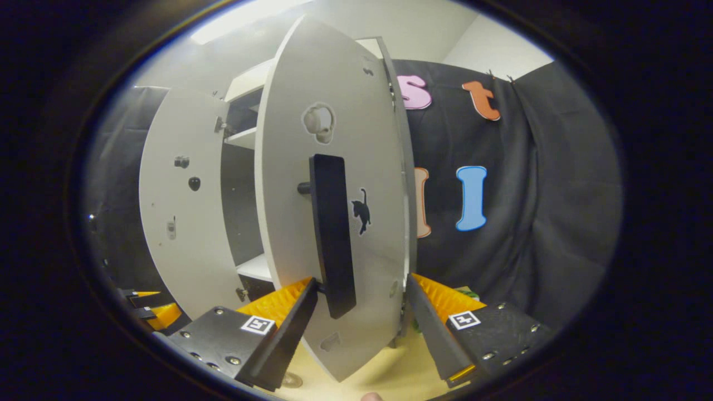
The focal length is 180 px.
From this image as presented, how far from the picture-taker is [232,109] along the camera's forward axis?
0.397 m

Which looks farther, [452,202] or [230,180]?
[452,202]

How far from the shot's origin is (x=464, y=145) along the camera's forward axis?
23.27 inches

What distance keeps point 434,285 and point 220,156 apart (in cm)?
58.8

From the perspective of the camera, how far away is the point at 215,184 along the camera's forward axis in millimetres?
382

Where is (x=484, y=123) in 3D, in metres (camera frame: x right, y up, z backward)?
(0.561, 0.404, -0.549)

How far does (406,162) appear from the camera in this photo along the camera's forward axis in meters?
0.291

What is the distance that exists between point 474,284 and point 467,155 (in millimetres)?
702

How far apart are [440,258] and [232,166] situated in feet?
2.940

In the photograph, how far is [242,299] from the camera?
419 millimetres

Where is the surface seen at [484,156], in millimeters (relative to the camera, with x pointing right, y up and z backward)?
(539, 233, -577)

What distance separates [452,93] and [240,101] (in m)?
0.842

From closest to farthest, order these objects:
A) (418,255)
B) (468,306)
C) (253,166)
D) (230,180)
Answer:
(468,306), (230,180), (253,166), (418,255)

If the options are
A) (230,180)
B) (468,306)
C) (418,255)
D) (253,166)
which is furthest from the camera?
(418,255)

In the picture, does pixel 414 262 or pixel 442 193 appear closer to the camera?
pixel 414 262

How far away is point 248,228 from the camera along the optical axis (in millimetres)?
533

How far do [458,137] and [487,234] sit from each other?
48.5cm

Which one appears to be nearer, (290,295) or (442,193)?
(290,295)

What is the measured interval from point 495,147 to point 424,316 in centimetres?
81.4

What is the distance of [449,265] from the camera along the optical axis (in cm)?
67.7

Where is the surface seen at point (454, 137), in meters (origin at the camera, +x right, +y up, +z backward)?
(0.397, 0.310, -0.595)

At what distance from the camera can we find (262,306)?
0.280 feet

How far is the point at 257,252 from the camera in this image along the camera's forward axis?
0.564m
